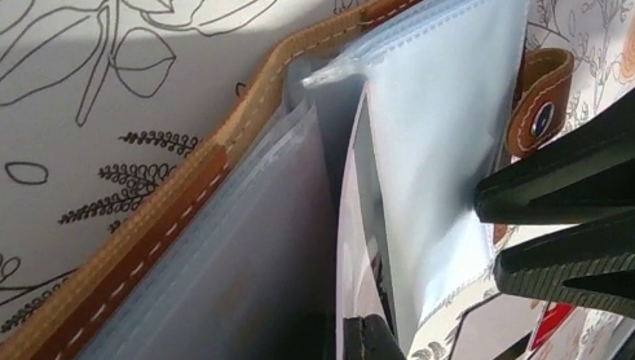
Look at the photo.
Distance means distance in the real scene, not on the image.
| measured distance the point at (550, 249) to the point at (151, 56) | 0.10 metres |
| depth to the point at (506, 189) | 0.14 metres |
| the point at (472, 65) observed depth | 0.12 metres |
